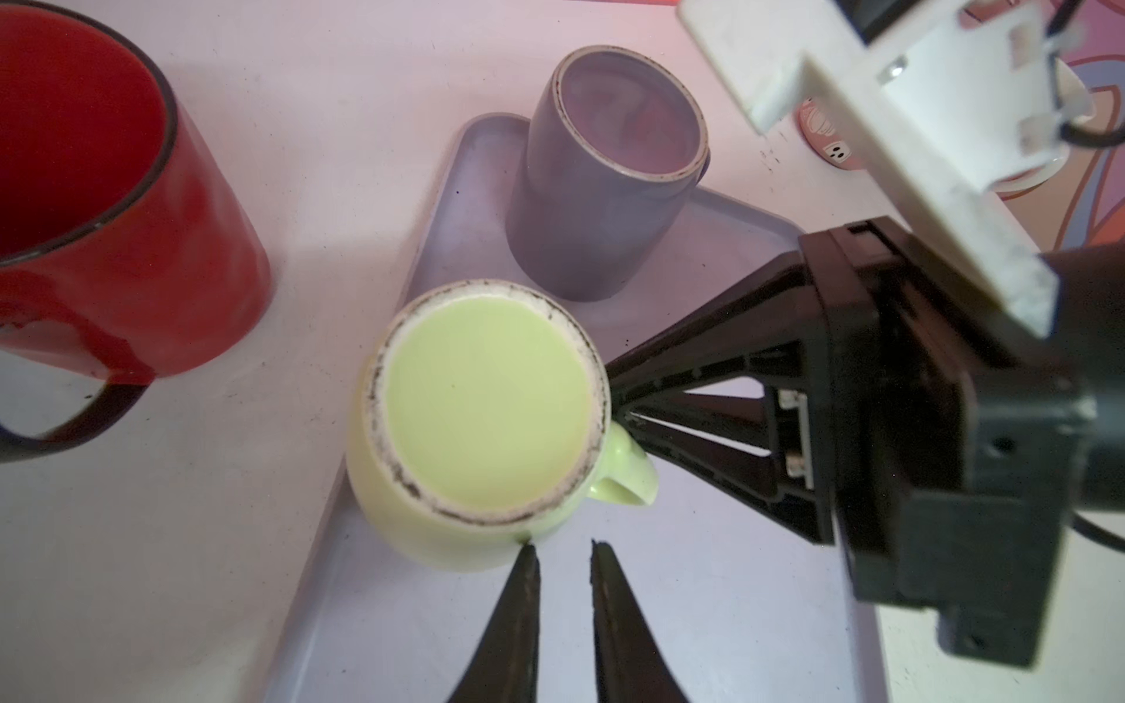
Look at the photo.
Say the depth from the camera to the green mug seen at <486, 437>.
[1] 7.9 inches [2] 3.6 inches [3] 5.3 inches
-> 2
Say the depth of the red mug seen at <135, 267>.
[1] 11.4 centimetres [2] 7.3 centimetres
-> 1
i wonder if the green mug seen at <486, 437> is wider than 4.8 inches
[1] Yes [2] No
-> 2
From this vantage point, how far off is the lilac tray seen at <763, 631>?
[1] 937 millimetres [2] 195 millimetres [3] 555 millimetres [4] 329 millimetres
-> 2
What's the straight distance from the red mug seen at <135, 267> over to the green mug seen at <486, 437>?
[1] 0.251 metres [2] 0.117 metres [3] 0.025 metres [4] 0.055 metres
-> 2
